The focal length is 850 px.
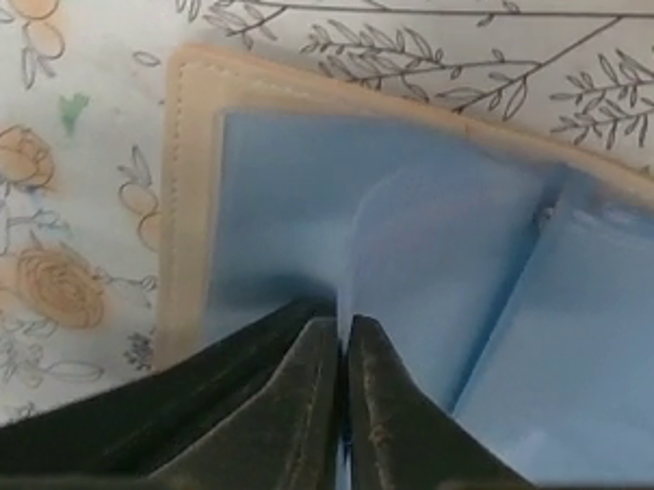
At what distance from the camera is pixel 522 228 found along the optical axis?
0.557ft

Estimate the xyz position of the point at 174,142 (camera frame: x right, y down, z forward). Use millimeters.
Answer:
(-34, -23, 190)

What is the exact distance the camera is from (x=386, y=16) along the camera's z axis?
0.157 metres

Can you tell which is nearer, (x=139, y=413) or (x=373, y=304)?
(x=139, y=413)

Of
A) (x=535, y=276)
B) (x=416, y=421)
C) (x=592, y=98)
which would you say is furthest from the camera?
(x=535, y=276)

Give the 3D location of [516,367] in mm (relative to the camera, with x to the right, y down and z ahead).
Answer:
(42, 27, 188)

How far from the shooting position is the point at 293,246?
190 millimetres

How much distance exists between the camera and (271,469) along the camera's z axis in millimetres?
83

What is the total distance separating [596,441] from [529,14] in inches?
3.93

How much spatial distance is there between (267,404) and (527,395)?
0.104 meters

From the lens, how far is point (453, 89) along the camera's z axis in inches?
6.33

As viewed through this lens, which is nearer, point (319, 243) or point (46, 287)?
point (319, 243)

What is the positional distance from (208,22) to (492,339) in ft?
0.295

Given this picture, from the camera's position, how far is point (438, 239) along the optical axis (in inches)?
6.91

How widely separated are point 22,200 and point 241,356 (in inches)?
3.20

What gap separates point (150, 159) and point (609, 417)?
0.119 m

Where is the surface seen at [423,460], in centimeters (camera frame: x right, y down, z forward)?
(1.0, 2.2, 8.6)

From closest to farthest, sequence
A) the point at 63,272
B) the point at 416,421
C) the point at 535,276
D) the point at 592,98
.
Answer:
the point at 416,421
the point at 592,98
the point at 535,276
the point at 63,272

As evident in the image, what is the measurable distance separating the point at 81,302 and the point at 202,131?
0.072 meters

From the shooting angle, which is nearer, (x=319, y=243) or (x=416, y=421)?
(x=416, y=421)

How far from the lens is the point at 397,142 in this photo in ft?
0.553

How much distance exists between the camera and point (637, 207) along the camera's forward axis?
0.527ft

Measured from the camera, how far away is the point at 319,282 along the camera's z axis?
0.632 ft
